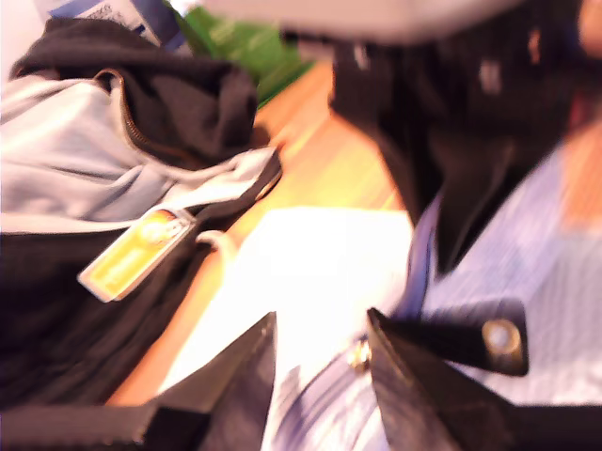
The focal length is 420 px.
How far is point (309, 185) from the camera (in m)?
0.373
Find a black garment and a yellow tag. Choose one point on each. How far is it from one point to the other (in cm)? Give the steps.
Black garment: at (191, 108), depth ≈ 41.7 cm
Yellow tag: at (122, 267), depth ≈ 38.5 cm
Difference in the image plane ≈ 16.2 cm
Depth difference = 41.7 - 38.5 = 3.2 cm
Total distance = √(difference in the image plane² + depth difference²) = √(16.2² + 3.2²) = 16.5 cm
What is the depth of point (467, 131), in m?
0.127
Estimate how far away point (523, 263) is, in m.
0.241
